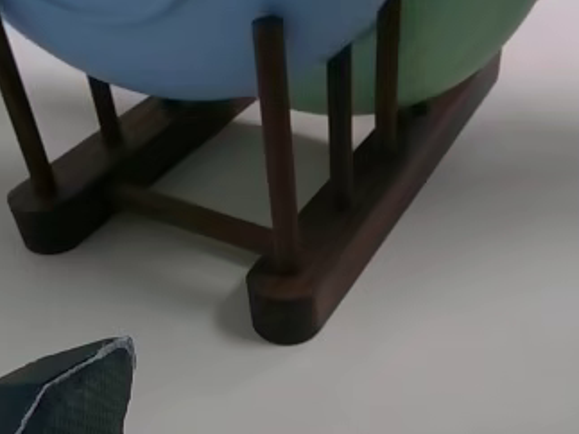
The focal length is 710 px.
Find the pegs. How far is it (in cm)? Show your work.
Pixel: (271, 137)
Edge pixels: (267, 15), (287, 272)
Apparent size = sqrt((287 - 267)^2 + (272 - 15)^2) = 258 px
True size: about 7.3 cm
Distance = focal length * true size / apparent size = 710 * 7.3 / 258 = 20.1 cm
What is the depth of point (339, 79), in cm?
21.8
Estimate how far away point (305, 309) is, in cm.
21.0
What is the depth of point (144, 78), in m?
0.217
